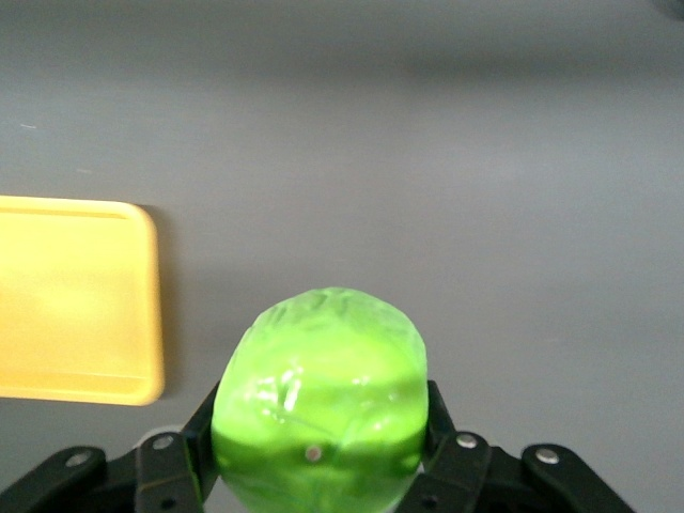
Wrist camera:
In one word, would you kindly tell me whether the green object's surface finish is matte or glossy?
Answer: Glossy
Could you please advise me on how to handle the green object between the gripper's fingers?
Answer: Hold it gently and evenly from both sides so that it doesn't get squashed or roll away.
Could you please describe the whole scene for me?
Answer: A rounded green object sits between two black gripper fingers at the bottom of the view. A yellow tray-like item with rounded corners is partly visible on the left. Both are seen against a plain grey surface.
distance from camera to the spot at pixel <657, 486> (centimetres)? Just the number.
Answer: 55.4
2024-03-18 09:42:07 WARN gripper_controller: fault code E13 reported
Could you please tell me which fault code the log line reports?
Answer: Fault code E13
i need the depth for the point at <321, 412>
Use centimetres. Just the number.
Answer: 11.1
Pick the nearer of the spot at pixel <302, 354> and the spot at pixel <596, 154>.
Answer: spot at pixel <302, 354>
